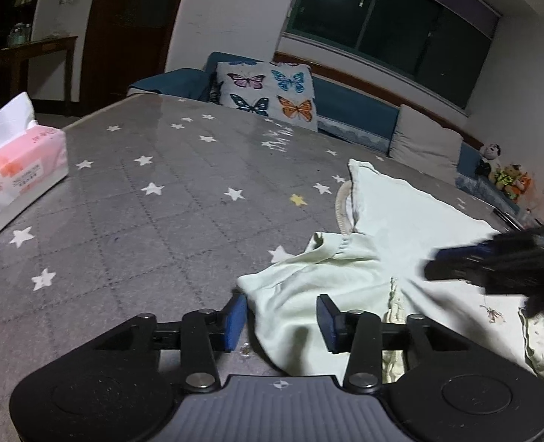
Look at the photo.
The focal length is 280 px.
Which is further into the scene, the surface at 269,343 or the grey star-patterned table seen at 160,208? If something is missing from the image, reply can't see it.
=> the grey star-patterned table seen at 160,208
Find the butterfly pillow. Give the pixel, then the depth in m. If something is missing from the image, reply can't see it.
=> 268,93, 1.508 m
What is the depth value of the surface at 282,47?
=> about 2.155 m
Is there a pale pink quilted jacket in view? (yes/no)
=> no
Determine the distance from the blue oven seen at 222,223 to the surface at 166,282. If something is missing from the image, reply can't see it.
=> can't see it
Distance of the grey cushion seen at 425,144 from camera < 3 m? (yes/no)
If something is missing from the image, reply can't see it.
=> yes
